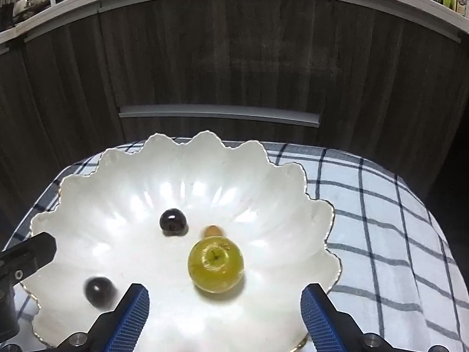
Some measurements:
**Question:** Is the green grape at pixel [215, 259] small enough across to fit a 10 cm opening? True or false?
**Answer:** True.

**Question:** What's the actual width across the dark cherry at pixel [173, 220] (cm)?
**Answer:** Approximately 2.9 cm.

**Question:** I'd like the distance from the camera to the dark cherry at pixel [173, 220]. (Unit: cm)
**Answer:** Approximately 26.9 cm.

**Question:** Measure how far the green grape at pixel [215, 259] and the cloth at pixel [401, 286] are from each other. (Unit: cm)
**Answer:** Approximately 19.4 cm.

